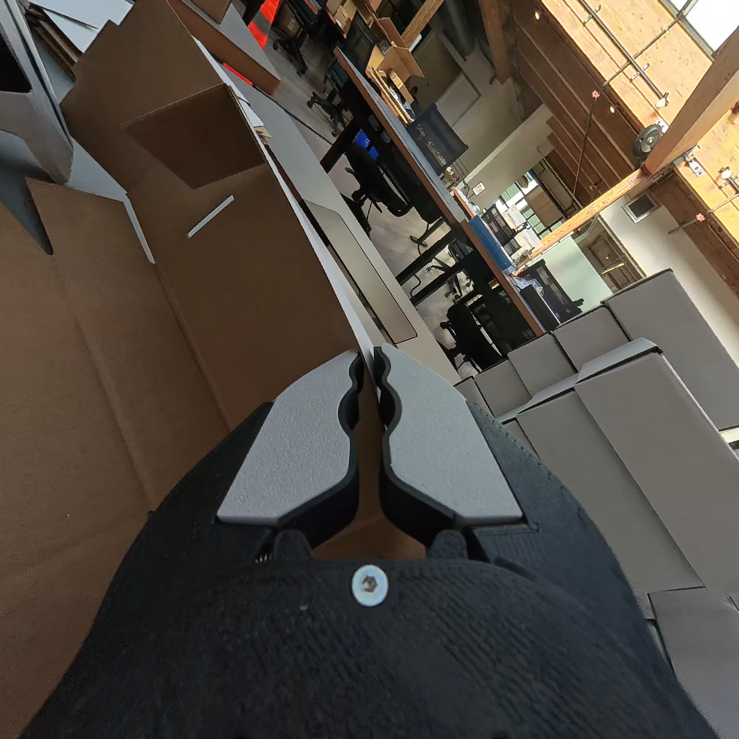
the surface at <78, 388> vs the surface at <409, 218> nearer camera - The surface at <78, 388>.
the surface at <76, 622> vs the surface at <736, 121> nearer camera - The surface at <76, 622>.
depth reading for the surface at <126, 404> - 159mm.
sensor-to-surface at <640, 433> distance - 207mm.
